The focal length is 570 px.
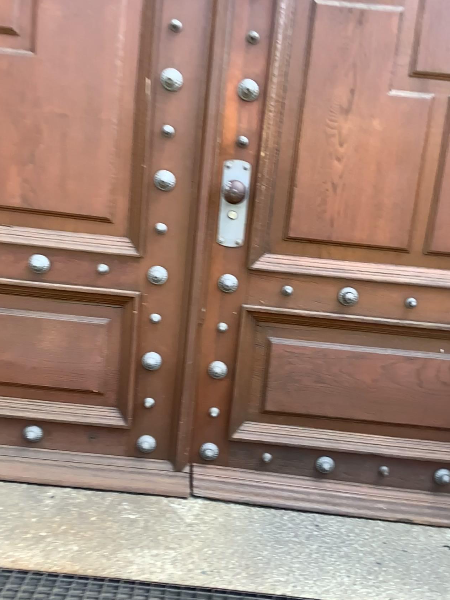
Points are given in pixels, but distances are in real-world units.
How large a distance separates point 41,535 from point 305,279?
3.64 ft

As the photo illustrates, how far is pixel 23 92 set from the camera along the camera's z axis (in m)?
1.79

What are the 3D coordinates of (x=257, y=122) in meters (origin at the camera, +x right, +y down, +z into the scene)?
(0.10, -0.56, 1.78)

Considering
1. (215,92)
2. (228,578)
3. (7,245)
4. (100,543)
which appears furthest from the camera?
(7,245)

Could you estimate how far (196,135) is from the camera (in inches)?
70.7

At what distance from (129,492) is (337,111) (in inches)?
55.6

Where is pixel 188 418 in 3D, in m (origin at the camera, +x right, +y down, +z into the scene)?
(-0.12, 0.40, 1.95)

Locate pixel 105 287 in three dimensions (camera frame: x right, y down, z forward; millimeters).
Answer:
(-395, -41, 1892)

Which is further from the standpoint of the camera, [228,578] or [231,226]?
[231,226]

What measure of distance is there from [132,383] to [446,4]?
1.57m

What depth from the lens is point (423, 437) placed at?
76.8 inches

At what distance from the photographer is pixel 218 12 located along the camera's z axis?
172 centimetres

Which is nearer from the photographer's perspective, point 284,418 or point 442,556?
point 442,556

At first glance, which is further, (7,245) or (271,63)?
(7,245)

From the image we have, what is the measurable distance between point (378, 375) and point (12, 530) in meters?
1.23

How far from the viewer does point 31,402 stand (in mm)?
1979

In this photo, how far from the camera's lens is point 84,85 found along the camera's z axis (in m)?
1.78

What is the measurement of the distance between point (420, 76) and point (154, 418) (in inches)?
55.6

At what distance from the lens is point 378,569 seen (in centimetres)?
164

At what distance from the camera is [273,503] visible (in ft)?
6.32

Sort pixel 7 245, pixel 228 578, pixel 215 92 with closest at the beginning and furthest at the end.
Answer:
pixel 228 578 → pixel 215 92 → pixel 7 245

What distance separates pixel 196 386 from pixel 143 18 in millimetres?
1186

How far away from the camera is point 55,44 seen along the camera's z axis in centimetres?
176
